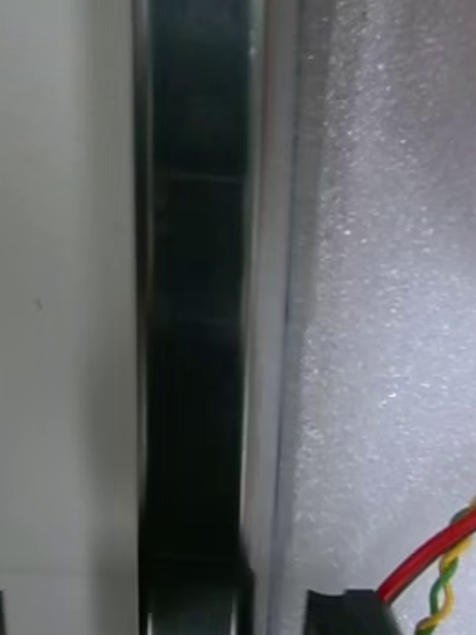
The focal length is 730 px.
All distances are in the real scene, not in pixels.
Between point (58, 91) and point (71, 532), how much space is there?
0.223 ft

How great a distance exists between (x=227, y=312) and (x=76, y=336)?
32mm

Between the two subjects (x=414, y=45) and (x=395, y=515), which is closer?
(x=414, y=45)

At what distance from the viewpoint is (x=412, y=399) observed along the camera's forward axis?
10.4 centimetres

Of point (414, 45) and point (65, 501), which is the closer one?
point (414, 45)

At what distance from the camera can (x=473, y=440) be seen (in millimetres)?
107

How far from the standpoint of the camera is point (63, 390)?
0.105 metres

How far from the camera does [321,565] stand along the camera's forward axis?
11.4cm

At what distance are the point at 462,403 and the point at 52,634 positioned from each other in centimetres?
7.7

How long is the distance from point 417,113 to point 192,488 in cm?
5.2

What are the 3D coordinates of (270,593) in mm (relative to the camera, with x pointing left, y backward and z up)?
(-5, -117, -42)

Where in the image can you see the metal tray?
[200, 130]

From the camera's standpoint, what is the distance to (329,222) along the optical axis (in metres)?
0.093

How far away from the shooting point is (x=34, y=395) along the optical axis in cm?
10.5

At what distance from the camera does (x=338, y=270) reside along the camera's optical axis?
3.76 inches

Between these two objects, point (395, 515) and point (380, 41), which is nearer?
point (380, 41)

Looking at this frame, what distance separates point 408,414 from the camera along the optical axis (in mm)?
105

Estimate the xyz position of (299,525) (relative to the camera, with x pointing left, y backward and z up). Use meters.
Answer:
(-0.009, -0.112, -0.031)
